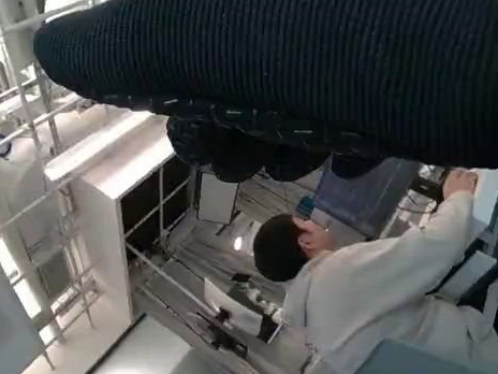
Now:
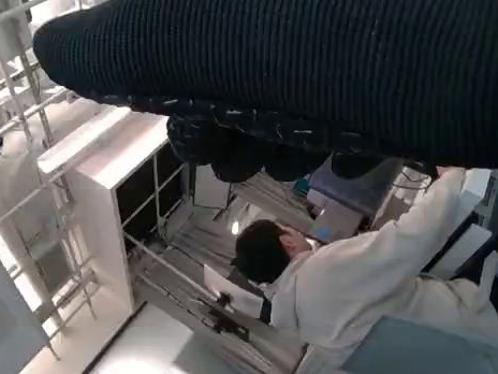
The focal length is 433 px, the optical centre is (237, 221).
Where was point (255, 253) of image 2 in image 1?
moved
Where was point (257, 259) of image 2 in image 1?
moved
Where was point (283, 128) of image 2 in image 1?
on the gripper
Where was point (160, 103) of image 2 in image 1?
on the gripper
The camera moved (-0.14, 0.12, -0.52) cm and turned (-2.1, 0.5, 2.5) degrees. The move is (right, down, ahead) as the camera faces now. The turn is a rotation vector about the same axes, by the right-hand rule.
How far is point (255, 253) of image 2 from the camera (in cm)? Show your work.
Match in image 1: it moved, so can't triangulate
Depth: about 123.0 cm
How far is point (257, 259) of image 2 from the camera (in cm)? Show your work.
Match in image 1: it moved, so can't triangulate
Depth: about 122.8 cm
